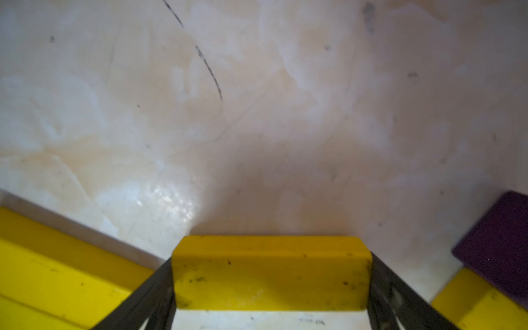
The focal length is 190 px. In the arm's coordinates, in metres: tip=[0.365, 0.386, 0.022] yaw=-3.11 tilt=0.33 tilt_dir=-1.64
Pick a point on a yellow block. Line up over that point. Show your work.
Yellow block: pixel (233, 273)
Where the gripper would land: (264, 269)
Offset right in the image ≈ -0.014 m
Offset up in the image ≈ 0.006 m (as if seen from straight overhead; perspective puts the point's pixel below the landing spot)
Image right, in the arm's axes = (cos(yaw), sin(yaw)) = (cos(-3.11), sin(-3.11)) = (-1.000, -0.032)
Image up, in the arm's axes = (-sin(yaw), cos(yaw)) = (0.032, -1.000)
Move = offset right × image right + offset up × image up = -0.014 × (-1.000, -0.032) + 0.006 × (0.032, -1.000) = (0.014, -0.006) m
New position = tip + move = (0.365, 0.386) + (0.014, -0.006) = (0.379, 0.380) m
Length of the move = √(0.014² + (-0.006)²) = 0.015 m
Already lined up (within 0.02 m)? 0.015 < 0.02, so yes
